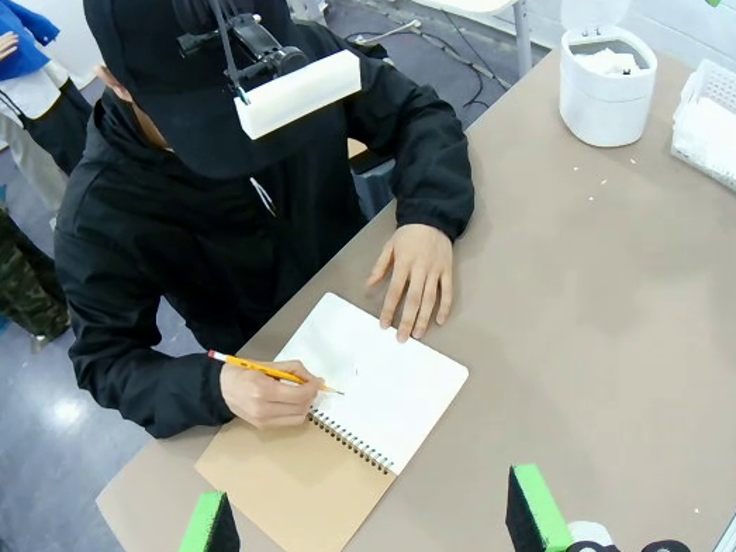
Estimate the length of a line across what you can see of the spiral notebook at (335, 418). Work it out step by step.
Physical span ~ 26.9 cm
Edge pixels: (256, 524), (395, 340)
Span in the image = sqrt((395 - 256)**2 + (524 - 340)**2) = 231 px
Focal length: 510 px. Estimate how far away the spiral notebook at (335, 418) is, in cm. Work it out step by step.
Depth = focal length * physical span / span in the image = 510 * 26.9 / 231 = 59.4 cm
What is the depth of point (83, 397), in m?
1.799
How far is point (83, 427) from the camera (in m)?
1.742
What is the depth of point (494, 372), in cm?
55.3
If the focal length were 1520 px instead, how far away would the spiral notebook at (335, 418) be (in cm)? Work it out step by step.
Depth = focal length * physical span / span in the image = 1520 * 26.9 / 231 = 177.0 cm
